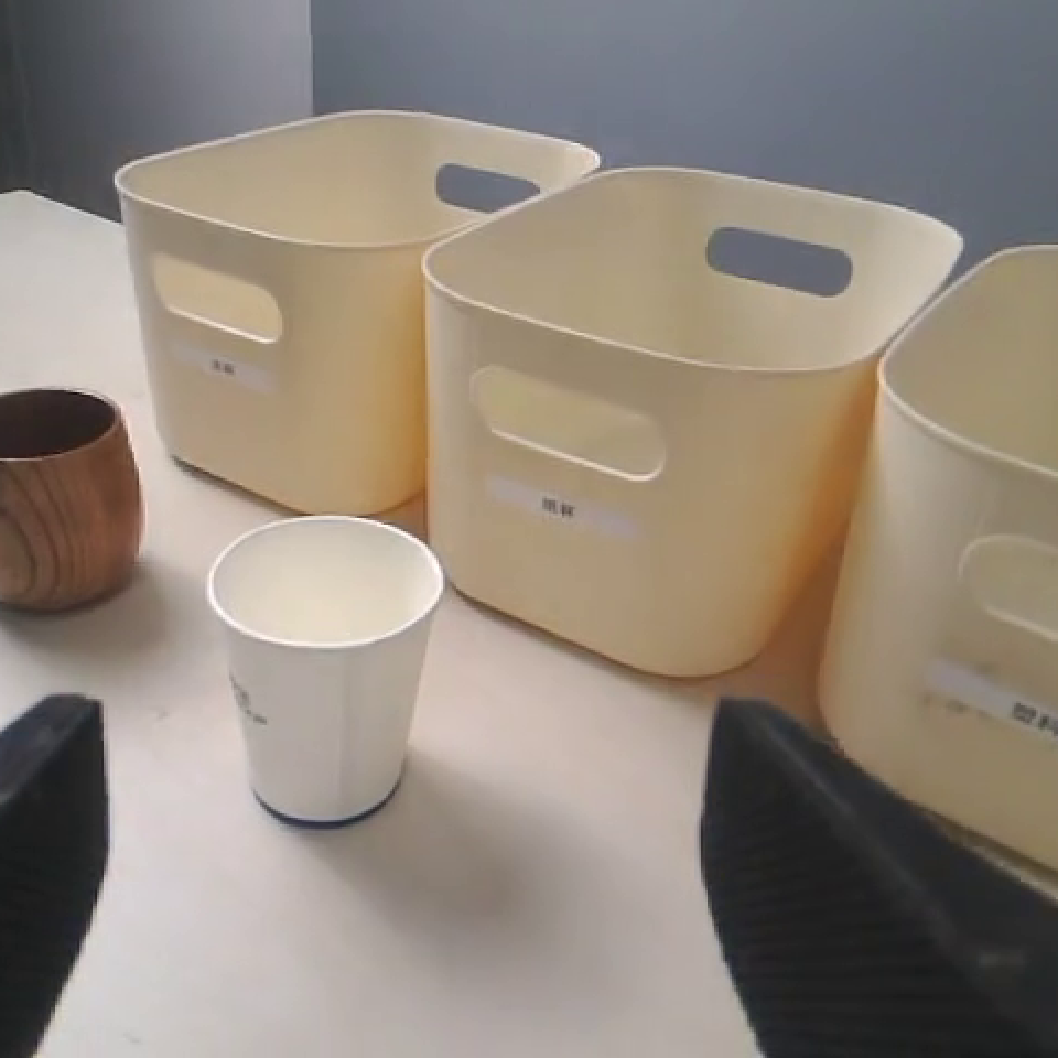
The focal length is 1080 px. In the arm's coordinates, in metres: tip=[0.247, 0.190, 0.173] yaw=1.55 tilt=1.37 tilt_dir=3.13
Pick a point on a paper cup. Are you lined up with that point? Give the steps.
Paper cup: at (320, 600)
Going straight down, the gripper lands: below the image
Gap right in the image ≈ -0.031 m
Gap up in the image ≈ 0.218 m
Image right, in the arm's axes = (cos(yaw), sin(yaw)) = (cos(1.55), sin(1.55)) = (0.021, 1.000)
Image up, in the arm's axes = (-sin(yaw), cos(yaw)) = (-1.000, 0.021)
Move = gap right · image right + gap up · image up = -0.031 · (0.021, 1.000) + 0.218 · (-1.000, 0.021) = (-0.219, -0.026) m
Target = tip + move = (0.247, 0.190) + (-0.219, -0.026) = (0.028, 0.164) m
Length of the move = √((-0.219)² + (-0.026)²) = 0.221 m
Lined up (within 0.02 m)? 0.221 ≥ 0.02, so no
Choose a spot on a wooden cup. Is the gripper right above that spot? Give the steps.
Wooden cup: at (47, 490)
Going straight down, the gripper lands: below the image
Gap right in the image ≈ -0.139 m
Gap up in the image ≈ 0.266 m
Image right, in the arm's axes = (cos(yaw), sin(yaw)) = (cos(1.55), sin(1.55)) = (0.021, 1.000)
Image up, in the arm's axes = (-sin(yaw), cos(yaw)) = (-1.000, 0.021)
Move = gap right · image right + gap up · image up = -0.139 · (0.021, 1.000) + 0.266 · (-1.000, 0.021) = (-0.269, -0.133) m
Target = tip + move = (0.247, 0.190) + (-0.269, -0.133) = (-0.022, 0.057) m
Length of the move = √((-0.269)² + (-0.133)²) = 0.300 m
Lined up (within 0.02 m)? 0.300 ≥ 0.02, so no
